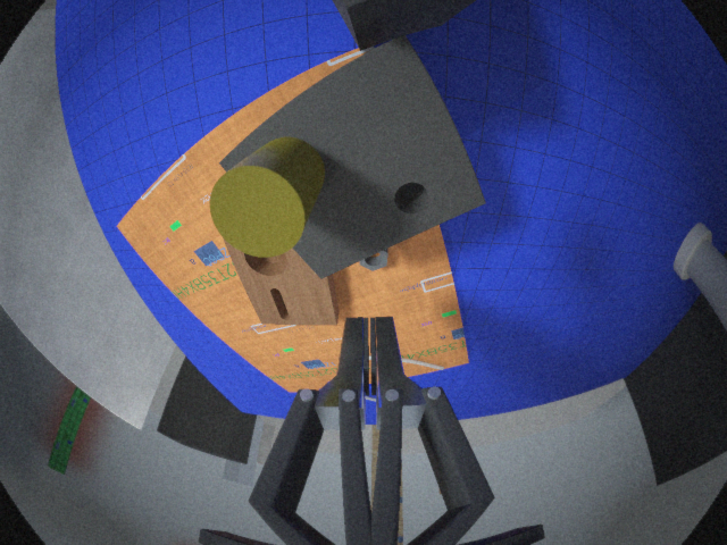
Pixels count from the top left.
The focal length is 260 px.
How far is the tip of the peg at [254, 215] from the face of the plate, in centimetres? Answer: 3 centimetres
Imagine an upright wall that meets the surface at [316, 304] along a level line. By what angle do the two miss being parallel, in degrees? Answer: 90 deg
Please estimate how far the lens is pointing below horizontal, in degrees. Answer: 49 deg
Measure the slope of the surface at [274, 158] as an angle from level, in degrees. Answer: 90 deg
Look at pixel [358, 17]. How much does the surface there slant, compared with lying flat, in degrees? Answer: 90 deg
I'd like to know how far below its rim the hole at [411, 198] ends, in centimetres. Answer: 1 centimetre
